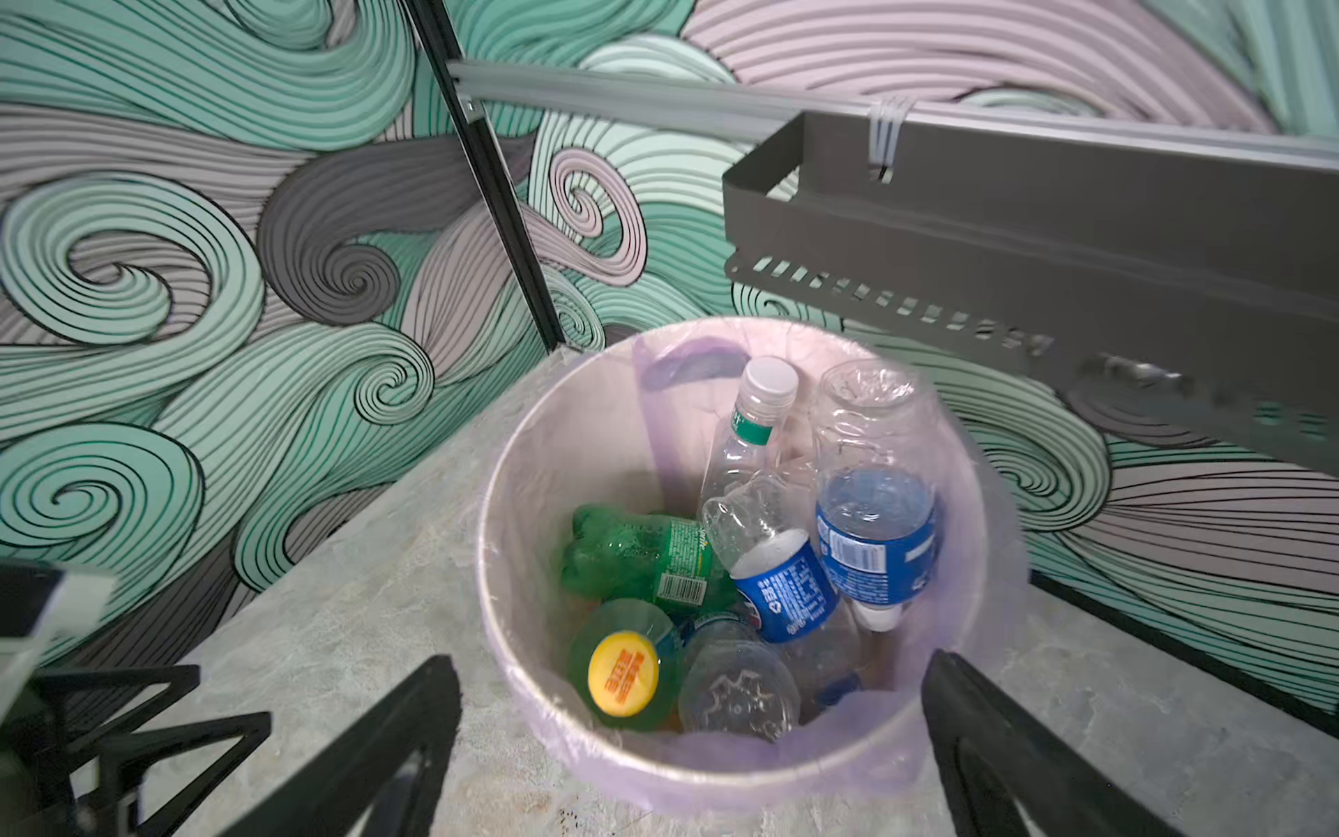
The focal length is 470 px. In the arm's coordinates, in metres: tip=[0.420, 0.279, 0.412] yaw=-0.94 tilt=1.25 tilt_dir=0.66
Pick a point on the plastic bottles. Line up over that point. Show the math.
Plastic bottles: pixel (874, 522)
Going straight down, the gripper lands at: (708, 782)
Gap right in the picture ~ 0.095 m
Gap up in the picture ~ 0.111 m
Picture right, in the arm's axes = (cos(yaw), sin(yaw)) = (cos(-0.94), sin(-0.94)) = (0.590, -0.808)
Picture up, in the arm's axes = (-sin(yaw), cos(yaw)) = (0.808, 0.590)
Move = gap right * picture right + gap up * picture up = 0.095 * (0.590, -0.808) + 0.111 * (0.808, 0.590) = (0.146, -0.011) m
Target = tip + move = (0.420, 0.279) + (0.146, -0.011) = (0.566, 0.268) m
Length of the move = sqrt(0.146**2 + (-0.011)**2) = 0.146 m
Lined up before the move (within 0.02 m)? 0.146 >= 0.02, so no
